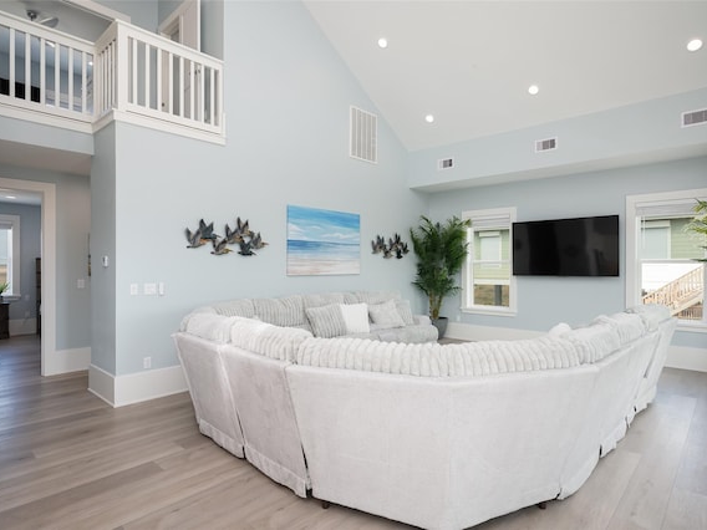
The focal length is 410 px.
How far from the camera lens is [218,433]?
297 cm

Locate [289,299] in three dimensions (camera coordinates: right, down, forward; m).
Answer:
(-0.79, 0.42, 5.13)

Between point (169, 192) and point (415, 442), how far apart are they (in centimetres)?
366

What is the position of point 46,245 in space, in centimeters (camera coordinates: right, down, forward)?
(-376, -24, 521)

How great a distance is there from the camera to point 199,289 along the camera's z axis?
4.61 meters

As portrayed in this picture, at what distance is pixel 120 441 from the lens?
315 centimetres

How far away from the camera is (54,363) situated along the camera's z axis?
5124mm

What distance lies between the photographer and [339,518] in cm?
212

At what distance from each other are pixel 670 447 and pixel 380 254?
461 centimetres

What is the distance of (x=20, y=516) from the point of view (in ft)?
7.27

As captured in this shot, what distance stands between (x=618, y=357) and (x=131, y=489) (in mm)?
2891

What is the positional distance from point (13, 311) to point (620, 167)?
414 inches

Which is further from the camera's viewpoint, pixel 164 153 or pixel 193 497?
pixel 164 153

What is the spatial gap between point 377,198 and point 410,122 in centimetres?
138

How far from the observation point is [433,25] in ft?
16.8

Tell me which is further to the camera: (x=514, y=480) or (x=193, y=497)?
(x=193, y=497)

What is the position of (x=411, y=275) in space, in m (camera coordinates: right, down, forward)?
(1.06, 0.19, 7.44)

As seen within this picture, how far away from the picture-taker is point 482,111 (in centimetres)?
596

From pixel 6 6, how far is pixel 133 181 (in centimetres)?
367

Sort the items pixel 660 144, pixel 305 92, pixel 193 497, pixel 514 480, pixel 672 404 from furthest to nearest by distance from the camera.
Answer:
pixel 305 92 → pixel 660 144 → pixel 672 404 → pixel 193 497 → pixel 514 480

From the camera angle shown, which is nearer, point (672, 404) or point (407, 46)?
point (672, 404)

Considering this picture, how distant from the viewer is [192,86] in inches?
181

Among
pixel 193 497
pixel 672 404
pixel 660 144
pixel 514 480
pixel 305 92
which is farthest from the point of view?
pixel 305 92
